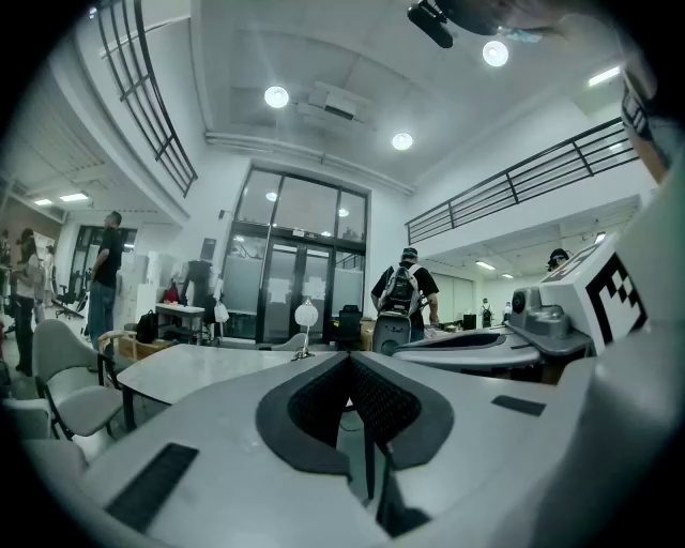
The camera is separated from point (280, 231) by 142.5 in.
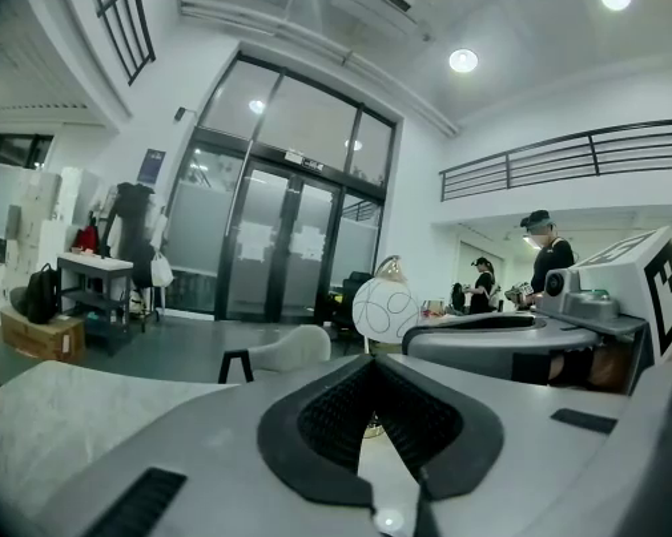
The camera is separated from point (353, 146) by 133.2 in.
